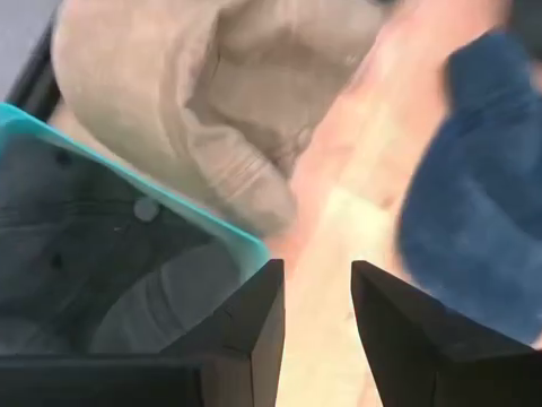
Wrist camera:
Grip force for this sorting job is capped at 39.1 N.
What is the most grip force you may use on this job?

39.1 N

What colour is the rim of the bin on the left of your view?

Teal

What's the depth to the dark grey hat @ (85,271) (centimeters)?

About 22.7 centimeters

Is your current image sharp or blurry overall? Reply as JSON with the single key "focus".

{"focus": "blurry"}

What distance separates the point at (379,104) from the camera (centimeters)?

About 28.1 centimeters

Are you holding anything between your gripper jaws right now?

No, there is nothing between my open jaws.

